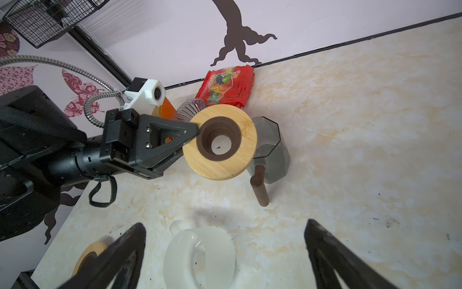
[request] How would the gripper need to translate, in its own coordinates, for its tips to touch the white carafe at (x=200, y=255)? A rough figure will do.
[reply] Left: 4 cm; down: 24 cm; forward: 12 cm
